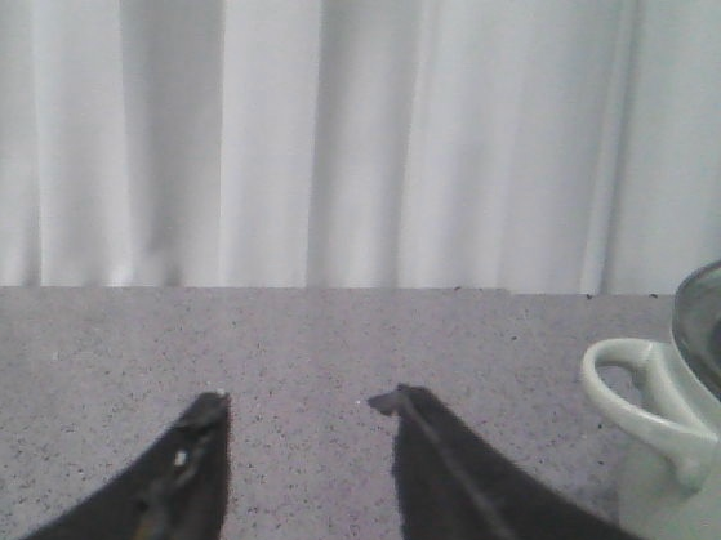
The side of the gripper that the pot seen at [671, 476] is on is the right.
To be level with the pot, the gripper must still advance 12 centimeters.
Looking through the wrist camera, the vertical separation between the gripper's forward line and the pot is 9 centimeters down.
